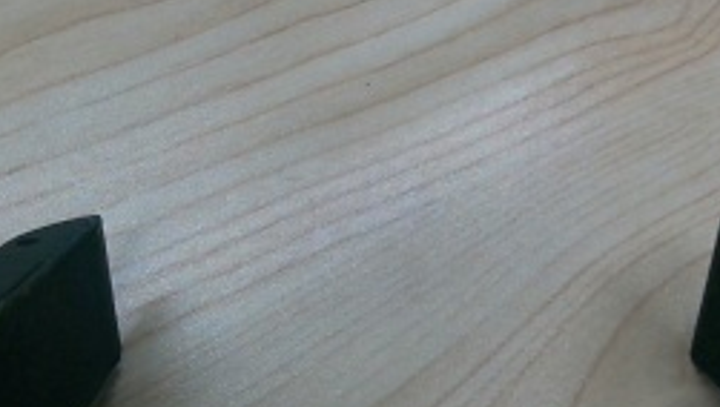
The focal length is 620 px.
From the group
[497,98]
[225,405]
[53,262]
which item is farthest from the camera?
[497,98]

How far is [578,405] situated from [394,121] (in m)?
0.071

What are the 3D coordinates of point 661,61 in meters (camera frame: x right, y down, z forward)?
(0.073, -0.034, 0.154)

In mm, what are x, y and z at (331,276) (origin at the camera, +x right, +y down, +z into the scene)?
(-6, 15, 125)

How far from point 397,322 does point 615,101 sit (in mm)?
75

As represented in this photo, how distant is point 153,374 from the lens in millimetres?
116

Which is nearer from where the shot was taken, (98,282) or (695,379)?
(98,282)

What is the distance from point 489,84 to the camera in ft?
0.488

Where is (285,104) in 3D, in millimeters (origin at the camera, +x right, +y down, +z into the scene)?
(-17, -22, 144)

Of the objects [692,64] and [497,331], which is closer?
[497,331]

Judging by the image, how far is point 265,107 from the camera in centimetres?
14.4

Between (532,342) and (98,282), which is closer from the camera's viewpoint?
(98,282)

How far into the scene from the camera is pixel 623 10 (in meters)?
0.161

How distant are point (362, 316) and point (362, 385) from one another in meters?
0.013

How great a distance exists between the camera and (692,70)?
0.153 meters

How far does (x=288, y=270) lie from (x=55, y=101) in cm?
7.0

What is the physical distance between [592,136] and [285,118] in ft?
0.228

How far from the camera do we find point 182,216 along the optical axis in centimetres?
13.1

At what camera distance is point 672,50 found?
0.155 meters

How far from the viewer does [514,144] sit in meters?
0.141

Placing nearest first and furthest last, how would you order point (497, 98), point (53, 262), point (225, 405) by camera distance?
point (53, 262) < point (225, 405) < point (497, 98)

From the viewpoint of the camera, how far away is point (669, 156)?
0.140 meters

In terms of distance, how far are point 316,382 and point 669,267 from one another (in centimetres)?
7.5
